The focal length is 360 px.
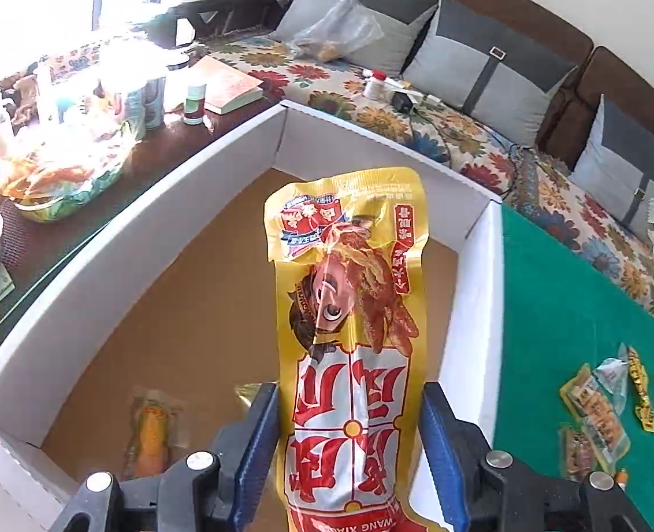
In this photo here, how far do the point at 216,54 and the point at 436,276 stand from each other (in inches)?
43.05

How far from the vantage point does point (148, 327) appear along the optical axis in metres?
0.29

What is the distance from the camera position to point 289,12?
3.970ft

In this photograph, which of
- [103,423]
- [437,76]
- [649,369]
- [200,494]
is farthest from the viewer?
[437,76]

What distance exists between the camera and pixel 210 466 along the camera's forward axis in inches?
2.70

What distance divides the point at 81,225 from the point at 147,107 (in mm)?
284

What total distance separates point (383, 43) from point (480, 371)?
1.29 metres

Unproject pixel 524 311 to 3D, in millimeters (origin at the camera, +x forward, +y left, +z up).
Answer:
(441, -276, -59)

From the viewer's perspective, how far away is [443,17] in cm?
107.8

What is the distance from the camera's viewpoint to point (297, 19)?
119.0cm

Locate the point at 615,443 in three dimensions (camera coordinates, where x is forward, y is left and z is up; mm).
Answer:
(304, -374, -221)

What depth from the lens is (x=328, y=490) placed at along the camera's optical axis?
0.09 metres

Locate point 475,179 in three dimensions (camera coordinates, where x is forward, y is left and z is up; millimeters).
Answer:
(886, -398, 242)

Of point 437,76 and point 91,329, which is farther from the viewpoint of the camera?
point 437,76

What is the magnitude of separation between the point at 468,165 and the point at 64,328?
934 millimetres

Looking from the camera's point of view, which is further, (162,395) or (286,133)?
(286,133)

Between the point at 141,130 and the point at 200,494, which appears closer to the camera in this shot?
the point at 200,494

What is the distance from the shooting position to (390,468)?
0.300 ft

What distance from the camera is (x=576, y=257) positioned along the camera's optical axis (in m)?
0.59

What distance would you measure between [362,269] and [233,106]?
0.77 m

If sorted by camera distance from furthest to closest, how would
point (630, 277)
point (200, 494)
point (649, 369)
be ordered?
point (630, 277)
point (649, 369)
point (200, 494)

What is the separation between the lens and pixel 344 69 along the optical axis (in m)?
1.16

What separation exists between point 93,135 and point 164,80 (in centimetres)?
20.2
